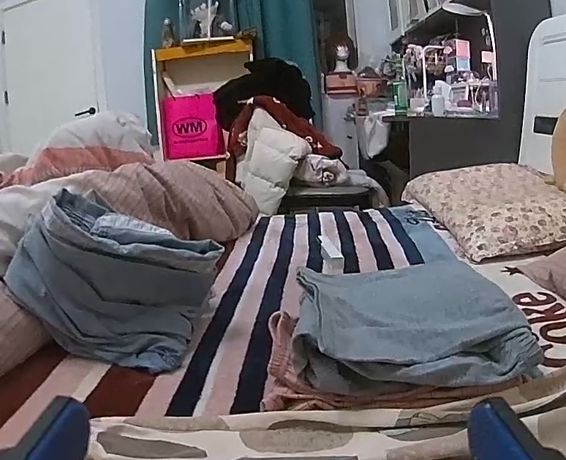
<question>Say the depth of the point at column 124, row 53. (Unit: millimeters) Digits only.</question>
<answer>2854</answer>
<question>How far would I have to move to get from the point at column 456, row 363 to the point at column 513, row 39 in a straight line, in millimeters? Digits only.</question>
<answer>1353</answer>
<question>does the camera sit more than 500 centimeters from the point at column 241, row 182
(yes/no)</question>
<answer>no</answer>
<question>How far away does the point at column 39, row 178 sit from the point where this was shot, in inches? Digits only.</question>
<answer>27.3</answer>
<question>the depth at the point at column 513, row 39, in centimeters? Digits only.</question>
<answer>129.7</answer>
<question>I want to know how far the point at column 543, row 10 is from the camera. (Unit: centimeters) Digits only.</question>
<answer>126.1</answer>
